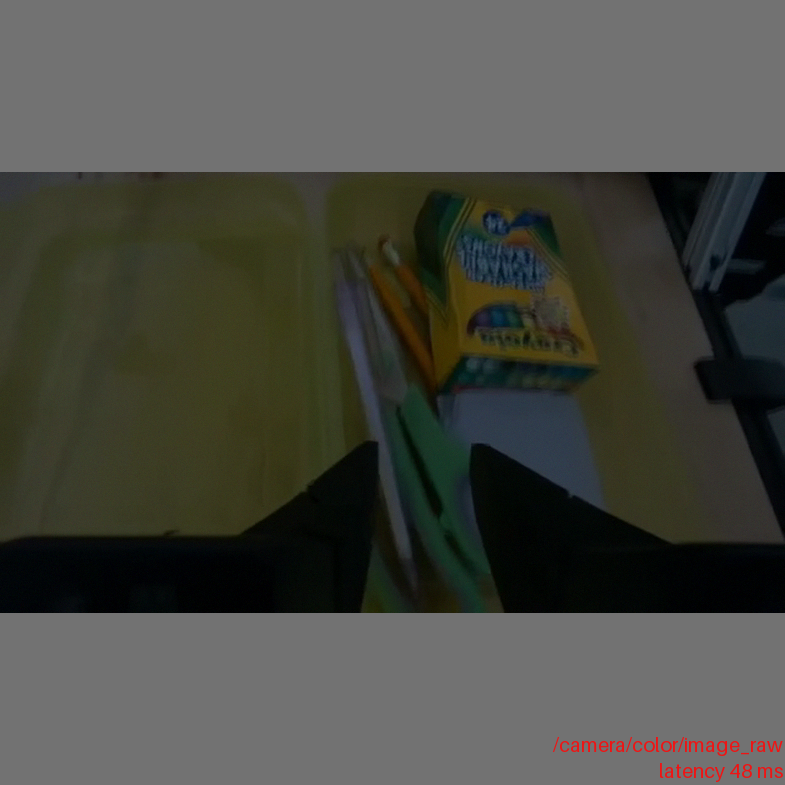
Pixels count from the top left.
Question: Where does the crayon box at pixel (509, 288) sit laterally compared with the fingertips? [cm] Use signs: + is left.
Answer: -4.4

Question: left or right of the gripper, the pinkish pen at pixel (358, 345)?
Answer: left

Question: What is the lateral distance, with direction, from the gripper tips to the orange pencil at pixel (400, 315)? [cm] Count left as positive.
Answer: +0.8

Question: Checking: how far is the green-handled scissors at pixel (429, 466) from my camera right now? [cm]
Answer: 15.9

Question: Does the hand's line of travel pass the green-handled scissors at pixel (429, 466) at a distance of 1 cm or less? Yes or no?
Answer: No.

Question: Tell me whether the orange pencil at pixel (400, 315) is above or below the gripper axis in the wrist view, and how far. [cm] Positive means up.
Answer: +2.7

